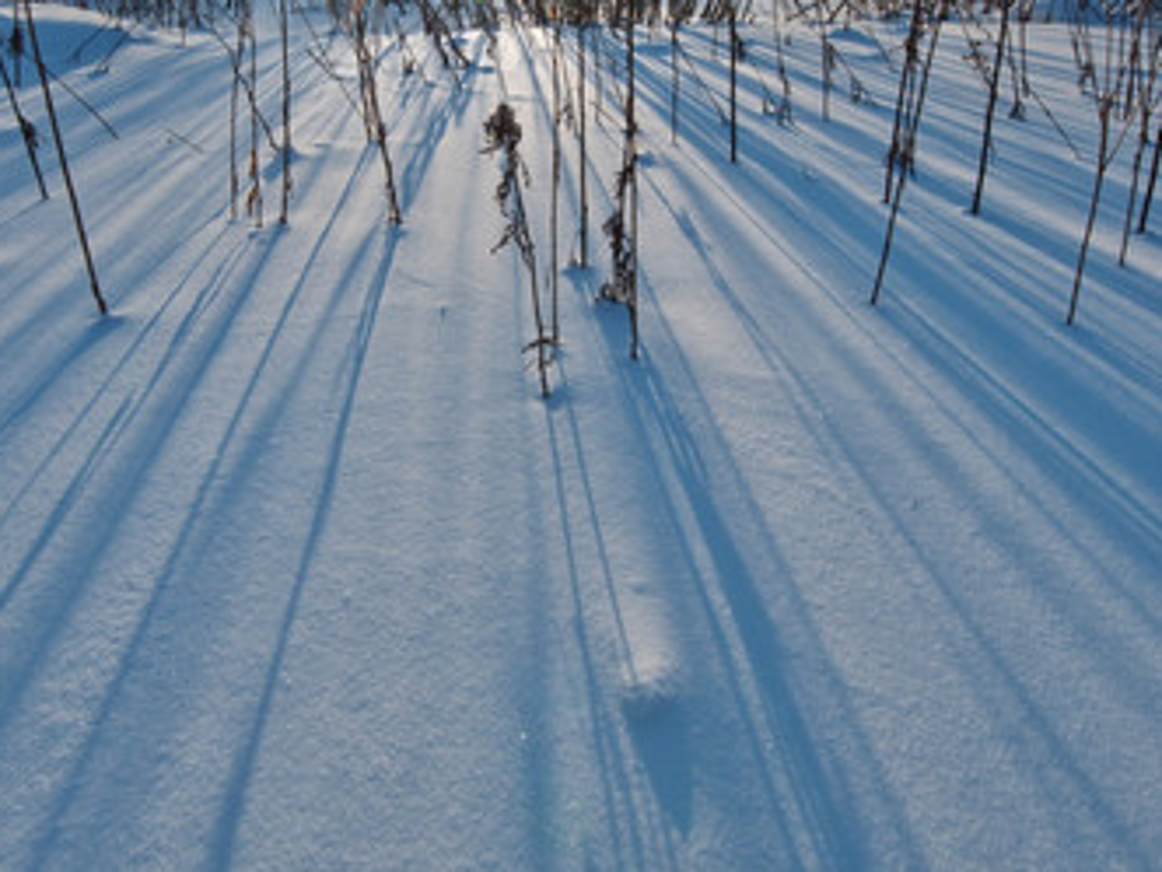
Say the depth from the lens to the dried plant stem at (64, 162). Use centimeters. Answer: About 224.8 cm
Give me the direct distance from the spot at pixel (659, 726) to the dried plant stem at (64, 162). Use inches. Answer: About 67.5 in
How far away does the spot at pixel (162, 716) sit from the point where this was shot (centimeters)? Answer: About 159.1 cm
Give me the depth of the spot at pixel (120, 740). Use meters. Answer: About 1.572 m
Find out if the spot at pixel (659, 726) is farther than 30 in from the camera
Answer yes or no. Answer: Yes
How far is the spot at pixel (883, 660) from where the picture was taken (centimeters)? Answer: About 163.0 cm
